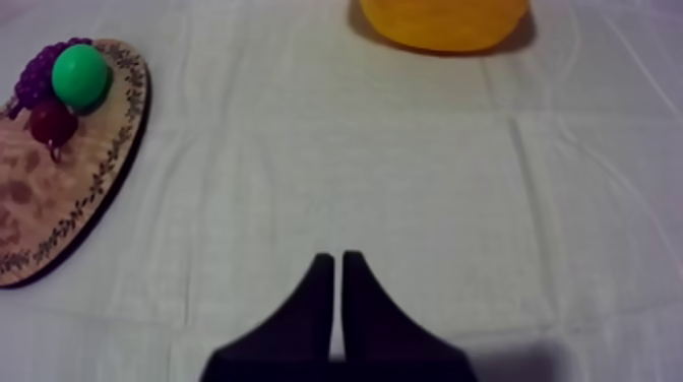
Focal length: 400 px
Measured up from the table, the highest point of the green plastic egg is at 6 centimetres.
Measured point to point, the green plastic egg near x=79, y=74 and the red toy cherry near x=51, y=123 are 6 centimetres apart.
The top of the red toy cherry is 4 centimetres above the table.
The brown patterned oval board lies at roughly 29 centimetres from the camera.
